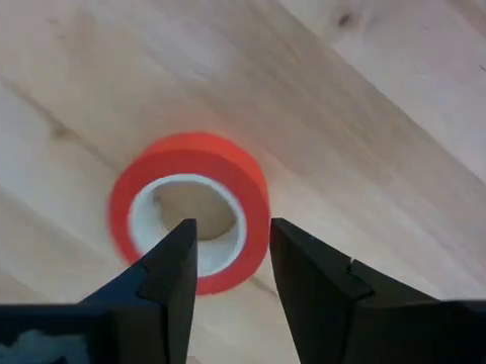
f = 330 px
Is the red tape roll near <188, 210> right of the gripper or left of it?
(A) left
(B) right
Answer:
A
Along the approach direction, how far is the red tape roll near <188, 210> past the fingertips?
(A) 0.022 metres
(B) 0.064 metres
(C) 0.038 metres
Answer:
C
